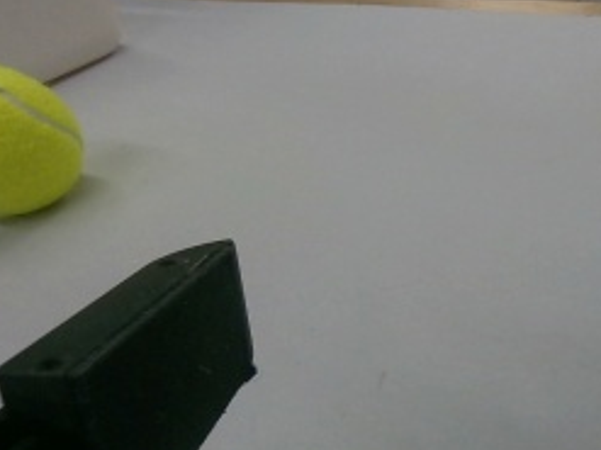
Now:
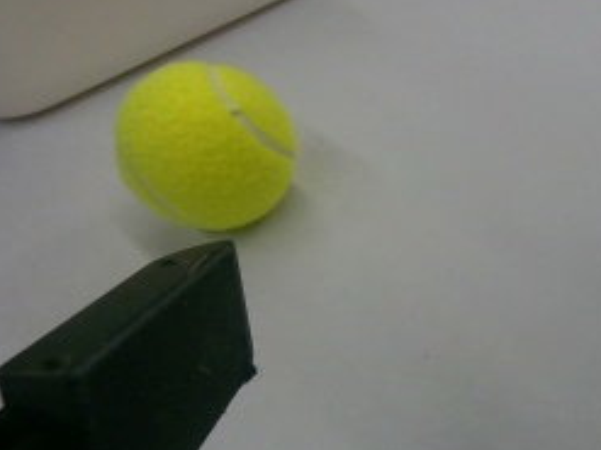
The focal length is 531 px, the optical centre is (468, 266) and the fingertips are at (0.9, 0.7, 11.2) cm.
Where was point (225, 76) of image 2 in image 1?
out of view
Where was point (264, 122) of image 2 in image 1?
[32, 99]
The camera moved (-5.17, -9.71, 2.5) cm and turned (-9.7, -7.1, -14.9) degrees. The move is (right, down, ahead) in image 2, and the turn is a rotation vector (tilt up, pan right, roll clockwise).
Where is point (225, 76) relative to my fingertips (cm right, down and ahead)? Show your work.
In image 1: out of view, so can't triangulate
Estimated depth ≈ 19.9 cm
Right of the camera = (x − centre x) × depth / focal length = (225 − 468) × 19.9 / 531 = -9.1 cm
Down from the camera = (y − centre y) × depth / focal length = (76 − 266) × 19.9 / 531 = -7.1 cm
Offset = (right, down, depth) − fingertips = (-9.1, -7.1, 19.9) − (0.9, 0.7, 11.2) = (-10.0, -7.8, 8.7) cm
Between the fingers? no
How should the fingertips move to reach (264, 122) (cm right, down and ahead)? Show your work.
In image 1: (32, 99)
Lens distortion: small
Corrected for the turn = (32, 99) rotated by (9.7, 7.1, 14.9) degrees = (168, -88)
Parallax in y = -88 − 122 = -210 px
Pixels from centre = -88 − 266 = -354 px
Depth = (focal length × move down − pixels from centre × move ahead) / parallax = (531 × (-9.71) − (-354) × 2.5) / (-210) = (-5156.01 − (-885)) / (-210) = -4271.01 / (-210) = 20.3 cm
Right of the camera = (x − centre x) × depth / focal length = (264 − 468) × 20.3 / 531 = -7.8 cm
Down from the camera = (y − centre y) × depth / focal length = (122 − 266) × 20.3 / 531 = -5.5 cm
Offset = (right, down, depth) − fingertips = (-7.8, -5.5, 20.3) − (0.9, 0.7, 11.2) = (-8.7, -6.2, 9.1) cm
Between the fingers? no
